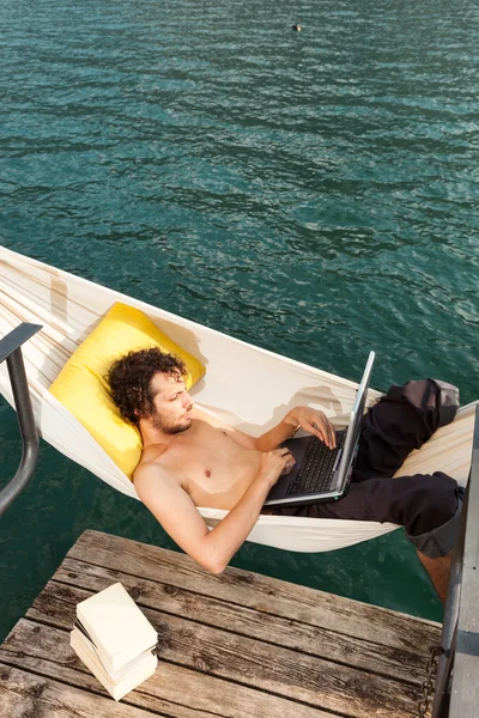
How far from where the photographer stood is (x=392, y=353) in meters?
4.38

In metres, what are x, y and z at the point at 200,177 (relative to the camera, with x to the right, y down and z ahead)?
(-0.40, -1.84, 6.98)

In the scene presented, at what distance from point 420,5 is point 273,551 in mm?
15632

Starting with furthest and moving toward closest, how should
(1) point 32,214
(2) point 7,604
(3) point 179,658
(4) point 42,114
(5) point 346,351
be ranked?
(4) point 42,114, (1) point 32,214, (5) point 346,351, (2) point 7,604, (3) point 179,658

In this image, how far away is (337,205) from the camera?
6.37m

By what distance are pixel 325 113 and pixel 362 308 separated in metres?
4.85

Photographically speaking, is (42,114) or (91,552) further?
(42,114)

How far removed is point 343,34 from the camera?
13.0 metres

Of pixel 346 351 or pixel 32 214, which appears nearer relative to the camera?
pixel 346 351

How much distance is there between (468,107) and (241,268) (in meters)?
5.29

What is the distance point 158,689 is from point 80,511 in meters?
1.30

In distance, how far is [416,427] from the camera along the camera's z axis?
2703 mm

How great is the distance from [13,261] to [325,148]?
16.9ft

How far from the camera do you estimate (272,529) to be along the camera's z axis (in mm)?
2387

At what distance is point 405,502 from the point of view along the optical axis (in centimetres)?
227

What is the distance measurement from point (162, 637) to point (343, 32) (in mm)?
13119

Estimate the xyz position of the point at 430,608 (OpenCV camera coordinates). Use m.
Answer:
(0.79, 1.03, 2.85)

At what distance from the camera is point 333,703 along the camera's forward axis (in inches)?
83.1

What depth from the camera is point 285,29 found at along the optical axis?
13.3 meters

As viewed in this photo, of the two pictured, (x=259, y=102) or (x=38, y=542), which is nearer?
(x=38, y=542)

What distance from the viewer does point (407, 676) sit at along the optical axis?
2195 millimetres

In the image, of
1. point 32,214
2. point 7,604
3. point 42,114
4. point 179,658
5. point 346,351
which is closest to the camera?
point 179,658

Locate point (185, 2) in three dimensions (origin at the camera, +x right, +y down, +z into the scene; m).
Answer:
(-1.24, -8.11, 15.64)
